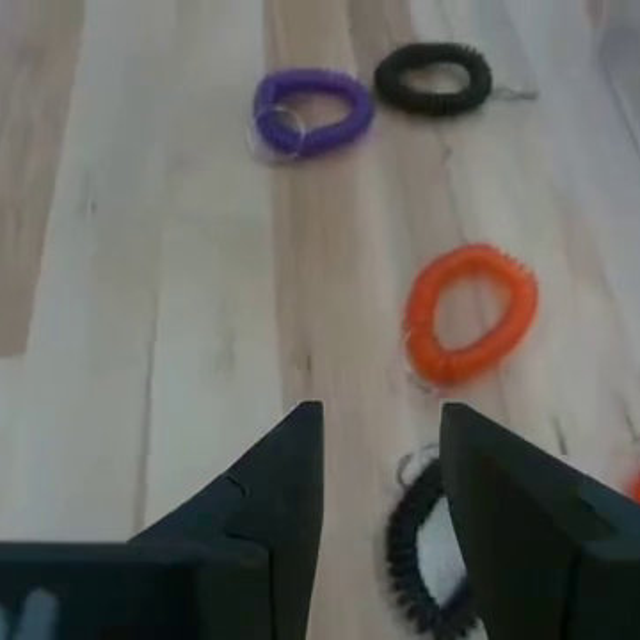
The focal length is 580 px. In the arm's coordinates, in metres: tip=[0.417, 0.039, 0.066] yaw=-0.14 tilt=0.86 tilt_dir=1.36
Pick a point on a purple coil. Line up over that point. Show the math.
Purple coil: at (312, 111)
Where the gripper would land: (342, 506)
Error right in the image: about -0.012 m
Error up in the image: about 0.171 m
Image right, in the arm's axes = (cos(yaw), sin(yaw)) = (cos(-0.14), sin(-0.14)) = (0.990, -0.140)
Image up, in the arm's axes = (-sin(yaw), cos(yaw)) = (0.140, 0.990)
Move = error right * image right + error up * image up = -0.012 * (0.990, -0.140) + 0.171 * (0.140, 0.990) = (0.012, 0.171) m
New position = tip + move = (0.417, 0.039) + (0.012, 0.171) = (0.429, 0.210) m
Distance to move = sqrt(0.012^2 + 0.171^2) = 0.171 m
Lined up already (within 0.02 m)? 0.171 >= 0.02, so no
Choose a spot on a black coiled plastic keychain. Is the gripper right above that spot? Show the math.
Black coiled plastic keychain: at (418, 543)
Where the gripper would land: (342, 506)
Error right in the image: about 0.024 m
Error up in the image: about -0.011 m
Image right, in the arm's axes = (cos(yaw), sin(yaw)) = (cos(-0.14), sin(-0.14)) = (0.990, -0.140)
Image up, in the arm's axes = (-sin(yaw), cos(yaw)) = (0.140, 0.990)
Move = error right * image right + error up * image up = 0.024 * (0.990, -0.140) + (-0.011) * (0.140, 0.990) = (0.022, -0.014) m
New position = tip + move = (0.417, 0.039) + (0.022, -0.014) = (0.439, 0.025) m
Distance to move = sqrt(0.022^2 + (-0.014)^2) = 0.026 m
Lined up (within 0.02 m)? 0.026 >= 0.02, so no
